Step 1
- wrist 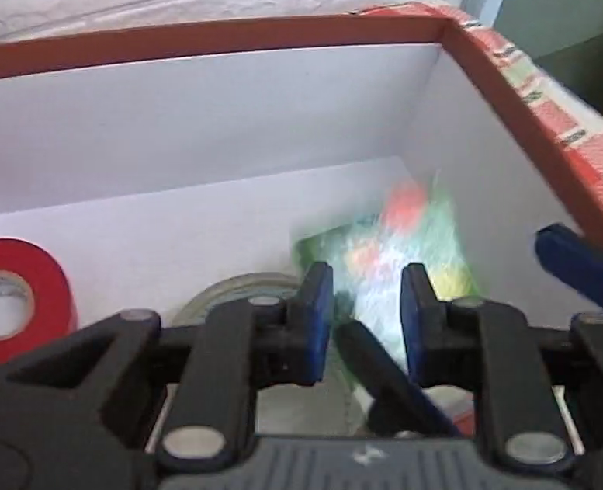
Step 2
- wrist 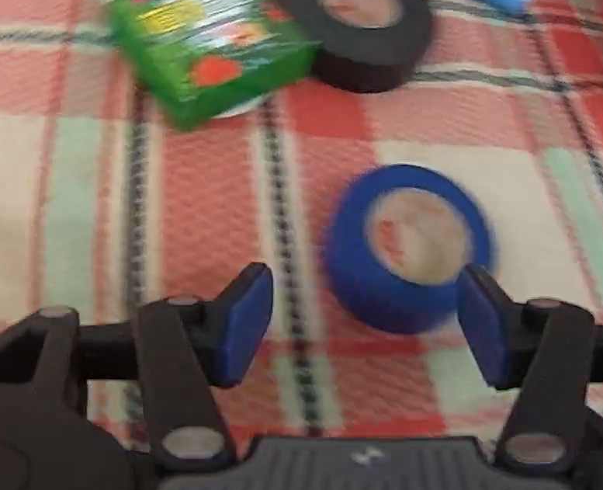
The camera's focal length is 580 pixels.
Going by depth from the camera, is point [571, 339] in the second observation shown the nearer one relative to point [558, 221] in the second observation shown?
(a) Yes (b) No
a

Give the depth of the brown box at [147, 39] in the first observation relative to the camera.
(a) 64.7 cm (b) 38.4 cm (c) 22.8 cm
c

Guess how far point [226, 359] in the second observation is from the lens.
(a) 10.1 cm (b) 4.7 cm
a

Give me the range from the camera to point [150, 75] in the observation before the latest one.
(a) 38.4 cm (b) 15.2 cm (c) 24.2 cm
c

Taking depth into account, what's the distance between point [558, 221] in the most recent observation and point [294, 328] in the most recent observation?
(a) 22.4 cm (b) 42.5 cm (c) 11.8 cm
c

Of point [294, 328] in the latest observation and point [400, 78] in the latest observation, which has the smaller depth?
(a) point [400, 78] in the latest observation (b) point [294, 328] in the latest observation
b

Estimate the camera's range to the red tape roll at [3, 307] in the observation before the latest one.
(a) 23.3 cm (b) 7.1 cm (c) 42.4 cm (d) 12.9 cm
a

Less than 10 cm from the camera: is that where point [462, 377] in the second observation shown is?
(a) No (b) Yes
a

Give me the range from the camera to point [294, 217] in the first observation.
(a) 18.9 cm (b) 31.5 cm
b

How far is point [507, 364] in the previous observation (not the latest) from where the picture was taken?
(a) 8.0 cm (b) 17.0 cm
a

